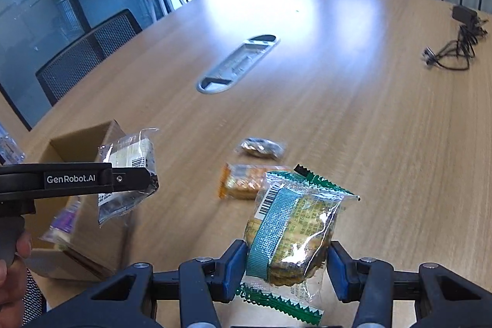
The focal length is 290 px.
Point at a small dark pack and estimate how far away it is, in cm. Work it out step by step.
Location: (261, 147)
Opposite edges: (240, 143), (284, 153)
Size in the image = sqrt((284 - 240)^2 + (153 - 143)^2) = 45 px
True size: about 6.5 cm
Depth = focal length * true size / size in the image = 290 * 6.5 / 45 = 41.9 cm
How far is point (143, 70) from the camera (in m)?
0.667
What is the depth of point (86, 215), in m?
0.271
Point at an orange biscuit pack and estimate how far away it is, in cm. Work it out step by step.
Location: (240, 181)
Opposite edges: (251, 200), (252, 165)
Size in the image = sqrt((252 - 251)^2 + (200 - 165)^2) = 35 px
True size: about 4.4 cm
Depth = focal length * true size / size in the image = 290 * 4.4 / 35 = 36.5 cm
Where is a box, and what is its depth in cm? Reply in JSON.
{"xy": [81, 143], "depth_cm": 37.3}
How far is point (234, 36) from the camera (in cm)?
68.7
